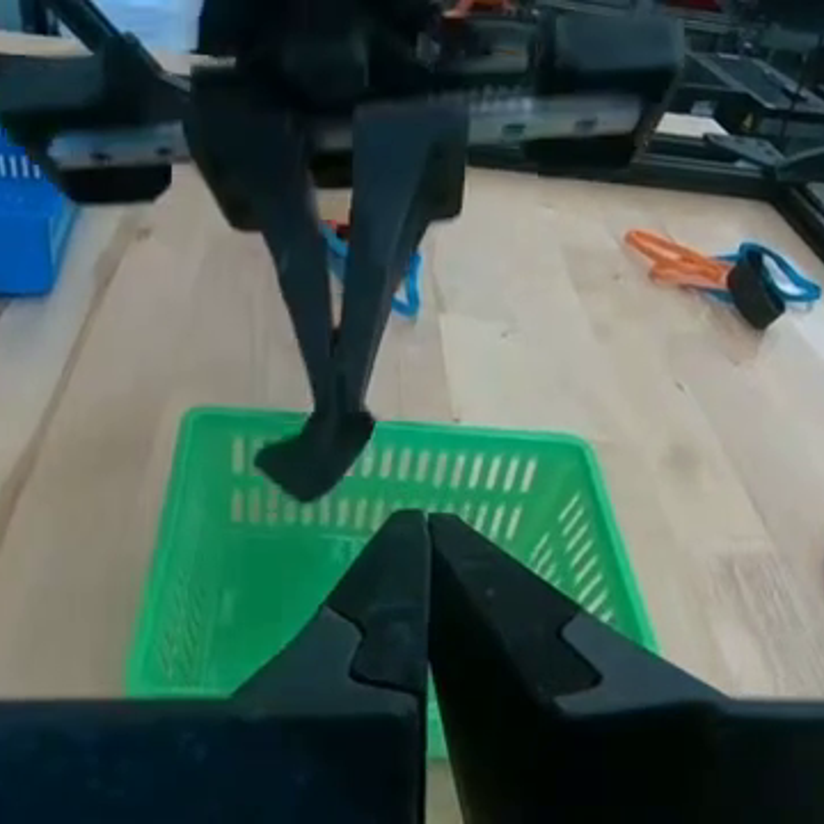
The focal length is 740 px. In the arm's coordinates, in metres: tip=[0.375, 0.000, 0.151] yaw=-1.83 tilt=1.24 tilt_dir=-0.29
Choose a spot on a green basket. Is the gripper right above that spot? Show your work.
Green basket: pixel (220, 575)
Spot straight below the gripper: below the picture
Offset right in the picture ~ -0.052 m
Offset up in the picture ~ 0.105 m
Picture right, in the arm's axes = (cos(yaw), sin(yaw)) = (cos(-1.83), sin(-1.83)) = (-0.256, -0.967)
Picture up, in the arm's axes = (-sin(yaw), cos(yaw)) = (0.967, -0.256)
Move = offset right * picture right + offset up * picture up = -0.052 * (-0.256, -0.967) + 0.105 * (0.967, -0.256) = (0.115, 0.023) m
New position = tip + move = (0.375, 0.000) + (0.115, 0.023) = (0.490, 0.023) m
Distance to move = sqrt(0.115**2 + 0.023**2) = 0.117 m
Lined up (within 0.02 m)? 0.117 >= 0.02, so no
